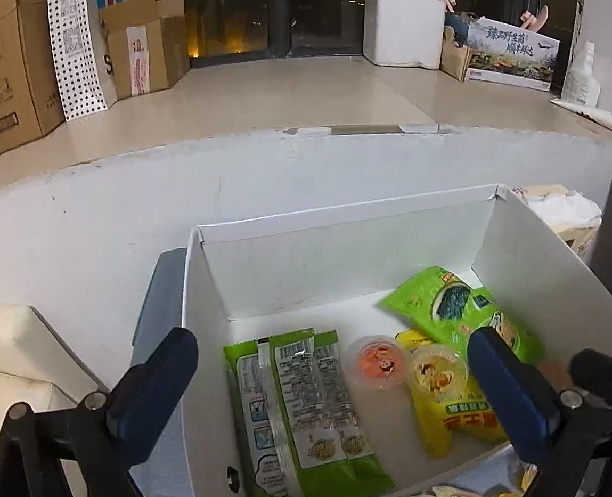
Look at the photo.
Q: Estimate the distance from the camera to the spot at (x=597, y=257).
A: Approximately 62.2 centimeters.
Q: the spot at (x=430, y=172) further than 70 centimeters from cam
Return a boolean.
A: False
Q: Tell me how far into the scene the spot at (x=185, y=367) sits, measured from the camera.
A: Approximately 9.9 centimeters.
Q: So how far away from us is the spot at (x=386, y=147) in this picture?
A: Approximately 38.0 centimeters.
Q: Give the depth of the spot at (x=81, y=231) relative to the camera.
A: Approximately 40.3 centimeters.
Q: What's the z-distance of the spot at (x=92, y=140) from the camera?
A: Approximately 40.2 centimeters.
Q: How far is the spot at (x=182, y=238) from where the picture was taken?
A: Approximately 42.8 centimeters.
